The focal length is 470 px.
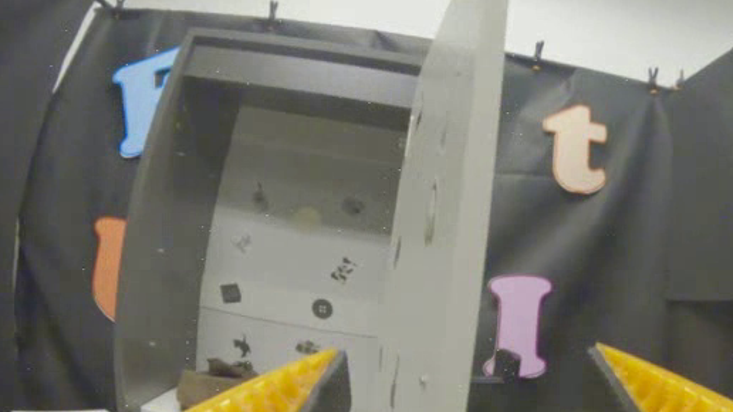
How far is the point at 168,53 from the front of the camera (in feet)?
3.900

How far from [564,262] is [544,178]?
23.9 centimetres

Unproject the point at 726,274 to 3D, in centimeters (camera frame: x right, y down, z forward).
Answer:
(74.4, 18.2, 75.7)

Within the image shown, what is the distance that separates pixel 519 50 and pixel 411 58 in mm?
754

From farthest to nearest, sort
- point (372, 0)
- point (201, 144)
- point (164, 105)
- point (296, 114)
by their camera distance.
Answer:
1. point (372, 0)
2. point (296, 114)
3. point (201, 144)
4. point (164, 105)

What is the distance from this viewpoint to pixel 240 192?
872mm

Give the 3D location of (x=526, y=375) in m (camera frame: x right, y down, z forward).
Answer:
(0.355, 0.463, 0.978)

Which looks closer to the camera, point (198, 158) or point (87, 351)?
point (198, 158)

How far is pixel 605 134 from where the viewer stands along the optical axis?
3.521ft

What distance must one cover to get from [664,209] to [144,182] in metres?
1.135

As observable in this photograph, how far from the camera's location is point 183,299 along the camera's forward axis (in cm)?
74.7

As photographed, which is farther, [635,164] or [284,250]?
[635,164]

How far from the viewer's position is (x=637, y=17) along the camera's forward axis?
1.497m

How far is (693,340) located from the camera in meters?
0.839

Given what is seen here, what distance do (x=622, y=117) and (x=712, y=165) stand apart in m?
0.302

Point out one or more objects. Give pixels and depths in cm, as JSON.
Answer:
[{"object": "shoe cabinet", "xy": [205, 225], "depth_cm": 82.0}]

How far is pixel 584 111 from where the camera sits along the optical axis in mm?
1090

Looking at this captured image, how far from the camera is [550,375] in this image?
976mm
